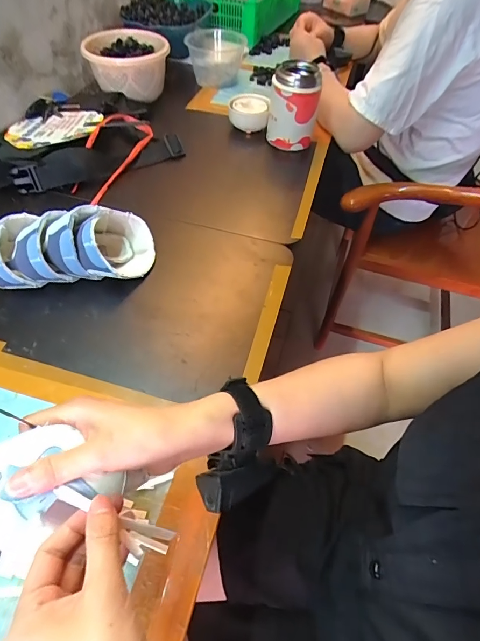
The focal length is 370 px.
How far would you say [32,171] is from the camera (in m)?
0.61

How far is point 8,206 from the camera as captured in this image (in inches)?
24.24

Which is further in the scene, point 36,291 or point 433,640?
point 36,291

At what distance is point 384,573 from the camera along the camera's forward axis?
0.25 metres

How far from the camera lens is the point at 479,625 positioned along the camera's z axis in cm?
18.5

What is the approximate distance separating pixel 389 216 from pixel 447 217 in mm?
298

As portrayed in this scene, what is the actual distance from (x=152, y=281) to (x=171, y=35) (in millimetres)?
731

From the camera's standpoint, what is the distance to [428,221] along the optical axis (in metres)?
1.04

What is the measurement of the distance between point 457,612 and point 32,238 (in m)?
0.52

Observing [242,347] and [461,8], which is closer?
[242,347]

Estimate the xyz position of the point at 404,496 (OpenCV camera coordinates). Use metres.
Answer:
(0.113, 0.121, 0.254)

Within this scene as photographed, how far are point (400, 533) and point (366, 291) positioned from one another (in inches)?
54.16

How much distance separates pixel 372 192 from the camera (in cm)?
83.5

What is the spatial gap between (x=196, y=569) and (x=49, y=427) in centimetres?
18.8

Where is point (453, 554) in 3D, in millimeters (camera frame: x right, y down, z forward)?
(120, 131, 207)

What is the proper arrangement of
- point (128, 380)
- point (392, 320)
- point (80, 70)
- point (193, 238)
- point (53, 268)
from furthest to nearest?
1. point (392, 320)
2. point (80, 70)
3. point (193, 238)
4. point (53, 268)
5. point (128, 380)

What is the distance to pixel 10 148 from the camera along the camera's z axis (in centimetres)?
64.3

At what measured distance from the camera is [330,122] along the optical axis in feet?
2.48

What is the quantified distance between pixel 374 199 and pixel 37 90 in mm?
752

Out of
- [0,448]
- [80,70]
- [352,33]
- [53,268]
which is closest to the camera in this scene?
[0,448]

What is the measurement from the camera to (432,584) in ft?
0.70

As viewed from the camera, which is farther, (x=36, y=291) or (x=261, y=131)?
(x=261, y=131)

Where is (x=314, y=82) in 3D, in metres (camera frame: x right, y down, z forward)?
(0.144, -0.458, 0.712)
